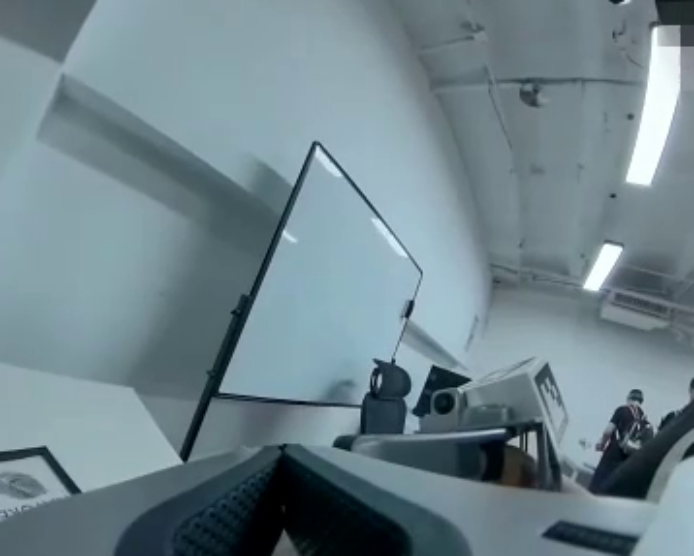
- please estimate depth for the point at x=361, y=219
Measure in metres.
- From the viewpoint of this photo, the point at x=361, y=219 is 1.238 m away.
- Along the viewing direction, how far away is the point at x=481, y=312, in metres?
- Relative to the camera, the point at x=481, y=312 sits at a depth of 4.384 m.
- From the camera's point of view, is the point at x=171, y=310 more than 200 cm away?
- nope
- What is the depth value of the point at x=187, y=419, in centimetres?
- Looking through the camera, the point at x=187, y=419 is about 98.9 cm away.
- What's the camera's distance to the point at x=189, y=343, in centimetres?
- From the lens, the point at x=189, y=343 is about 97.2 cm away.
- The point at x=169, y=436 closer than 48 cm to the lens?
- nope
